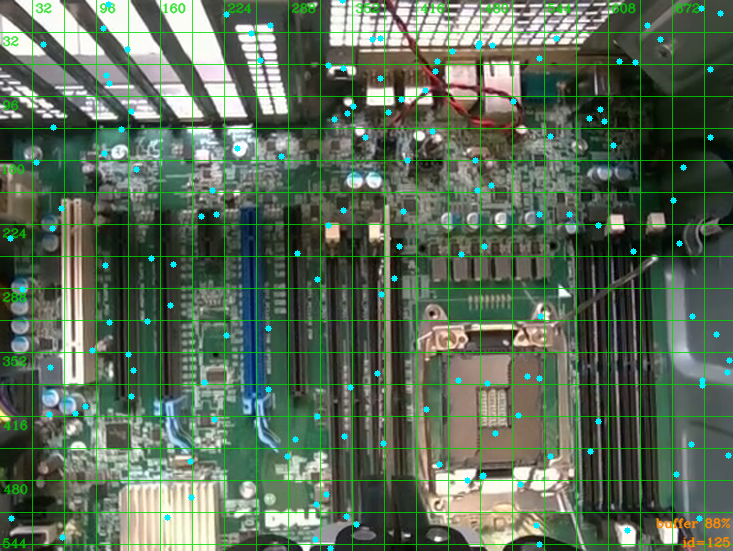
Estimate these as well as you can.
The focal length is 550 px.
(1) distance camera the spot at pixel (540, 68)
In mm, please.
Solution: 262 mm.
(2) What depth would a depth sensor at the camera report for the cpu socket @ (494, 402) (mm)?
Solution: 270 mm.
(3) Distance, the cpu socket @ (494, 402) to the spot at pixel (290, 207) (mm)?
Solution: 138 mm.
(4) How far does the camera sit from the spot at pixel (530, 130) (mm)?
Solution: 280 mm.
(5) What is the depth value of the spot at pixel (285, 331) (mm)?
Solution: 264 mm.
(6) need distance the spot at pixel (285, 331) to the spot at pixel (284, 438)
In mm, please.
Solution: 52 mm.
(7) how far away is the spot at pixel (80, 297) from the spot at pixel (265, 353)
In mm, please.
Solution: 88 mm.
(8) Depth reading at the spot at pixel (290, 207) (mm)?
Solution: 261 mm.
